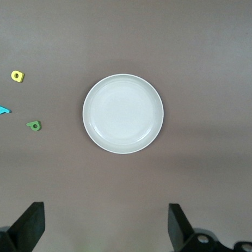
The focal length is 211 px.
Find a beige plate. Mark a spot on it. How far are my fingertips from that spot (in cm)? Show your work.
Where the fingertips would meet: at (108, 208), depth ≈ 16.4 cm
Beige plate: at (123, 113), depth ≈ 53.7 cm
Forward = object depth − fingertip depth = 53.7 − 16.4 = 37.3 cm
Right of the fingertips ≈ 1.4 cm
Down from the fingertips ≈ -10.5 cm
Distance = √(forward² + right² + down²) = √(37.3² + 1.4² + (-10.5)²) = 38.8 cm
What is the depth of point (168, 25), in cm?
48.8
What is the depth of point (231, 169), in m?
0.578
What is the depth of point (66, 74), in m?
0.517
